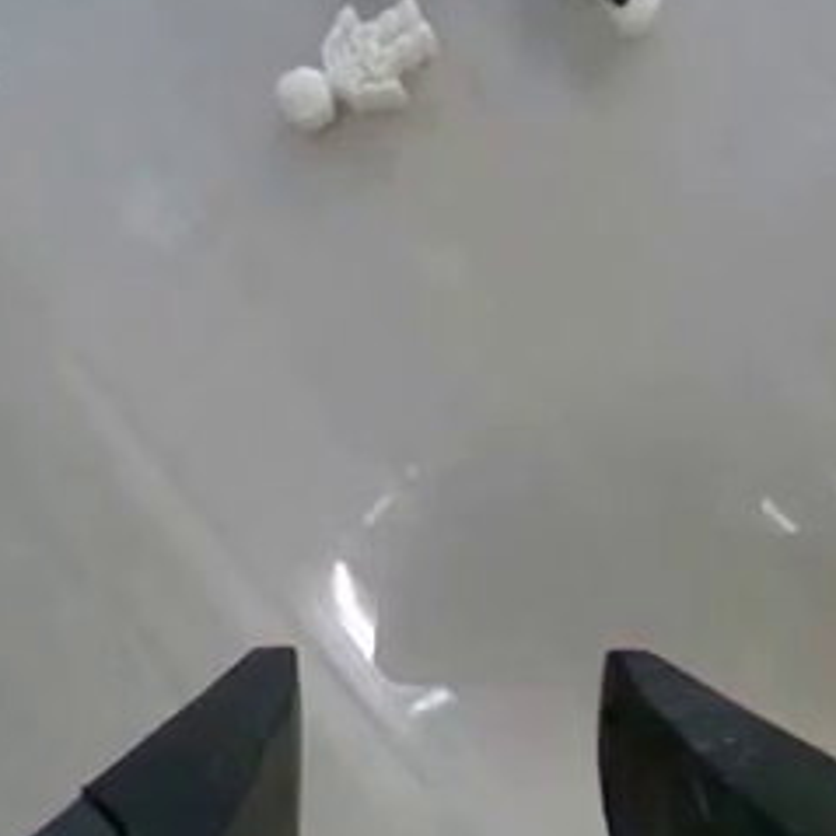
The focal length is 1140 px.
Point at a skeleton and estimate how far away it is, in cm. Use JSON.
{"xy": [379, 50], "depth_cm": 22.8}
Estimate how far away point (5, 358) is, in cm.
25.7
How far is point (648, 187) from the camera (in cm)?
22.7
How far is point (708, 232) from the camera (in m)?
0.23
